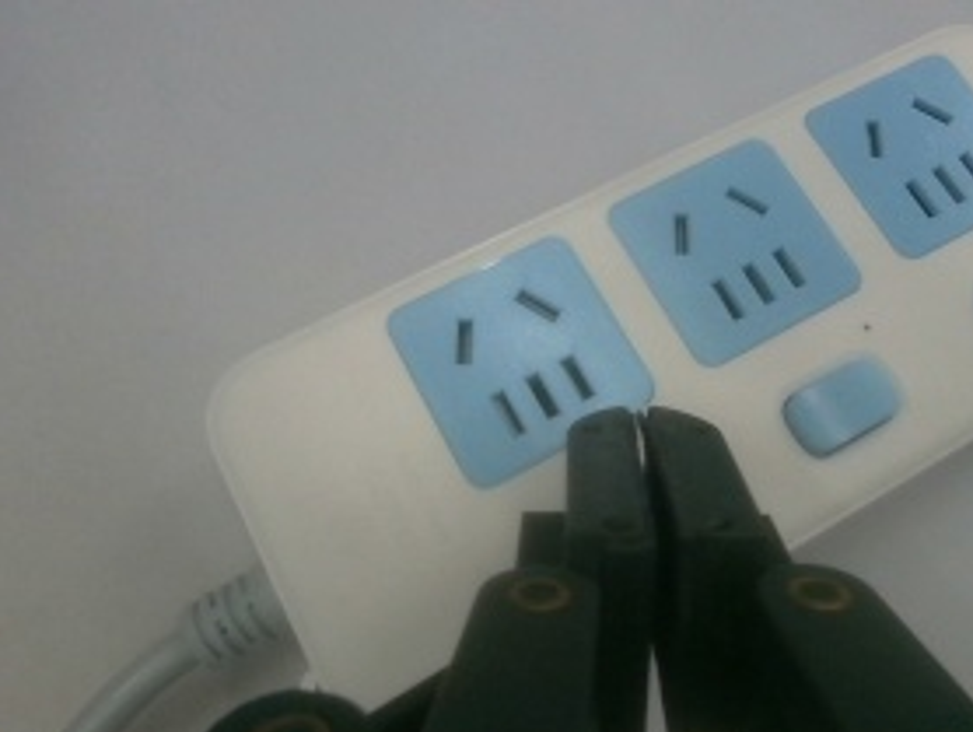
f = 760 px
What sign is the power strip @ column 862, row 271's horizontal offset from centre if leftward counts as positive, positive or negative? negative
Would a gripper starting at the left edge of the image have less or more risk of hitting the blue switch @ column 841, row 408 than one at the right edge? less
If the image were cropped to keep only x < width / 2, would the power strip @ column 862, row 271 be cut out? yes
